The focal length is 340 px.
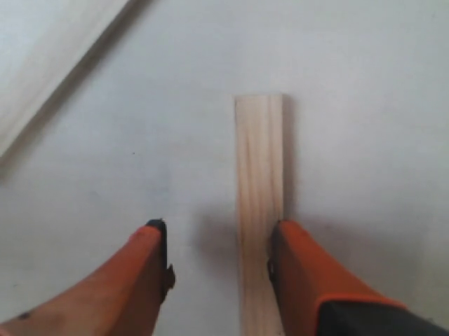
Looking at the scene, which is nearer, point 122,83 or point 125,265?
point 125,265

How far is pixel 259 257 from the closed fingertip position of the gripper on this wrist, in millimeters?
18

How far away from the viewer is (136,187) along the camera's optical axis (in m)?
0.14

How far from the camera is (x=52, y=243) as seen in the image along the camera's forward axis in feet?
0.48

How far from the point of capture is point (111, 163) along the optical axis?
139mm

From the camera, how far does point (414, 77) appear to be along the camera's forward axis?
0.12 m

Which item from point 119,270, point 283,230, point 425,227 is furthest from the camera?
point 425,227

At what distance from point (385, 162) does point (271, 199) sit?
0.04 metres

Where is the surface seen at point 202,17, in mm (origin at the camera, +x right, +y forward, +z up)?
(-8, 126, 49)

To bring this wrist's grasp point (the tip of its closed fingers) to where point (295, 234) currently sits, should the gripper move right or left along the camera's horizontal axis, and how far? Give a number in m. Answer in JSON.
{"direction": "right", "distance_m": 0.022}

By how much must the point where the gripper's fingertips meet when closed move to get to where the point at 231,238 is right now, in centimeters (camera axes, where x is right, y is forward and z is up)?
(0.4, 1.8, -0.2)

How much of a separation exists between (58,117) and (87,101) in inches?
0.56

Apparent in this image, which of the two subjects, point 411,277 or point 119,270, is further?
point 411,277

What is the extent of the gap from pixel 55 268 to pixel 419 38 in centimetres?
16.8

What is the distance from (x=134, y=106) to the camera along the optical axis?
13.4cm

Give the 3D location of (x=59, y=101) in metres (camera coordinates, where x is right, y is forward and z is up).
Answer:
(-0.065, 0.137, 0.020)

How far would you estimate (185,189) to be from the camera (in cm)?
13.7

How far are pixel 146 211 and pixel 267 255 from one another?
0.05 meters

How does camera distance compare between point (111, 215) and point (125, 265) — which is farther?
point (111, 215)

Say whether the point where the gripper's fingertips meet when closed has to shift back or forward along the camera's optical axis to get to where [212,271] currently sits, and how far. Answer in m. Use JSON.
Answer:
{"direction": "forward", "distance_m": 0.021}

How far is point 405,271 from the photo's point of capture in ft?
0.43

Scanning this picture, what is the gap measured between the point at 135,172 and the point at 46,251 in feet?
0.18

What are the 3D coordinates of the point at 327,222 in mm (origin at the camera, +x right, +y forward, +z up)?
(40, 132, -26)

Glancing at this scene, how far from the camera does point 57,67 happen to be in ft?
0.43

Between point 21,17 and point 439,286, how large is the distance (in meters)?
0.19

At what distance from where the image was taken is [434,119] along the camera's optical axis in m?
0.12

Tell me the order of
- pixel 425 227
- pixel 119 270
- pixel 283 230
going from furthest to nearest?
pixel 425 227 → pixel 283 230 → pixel 119 270
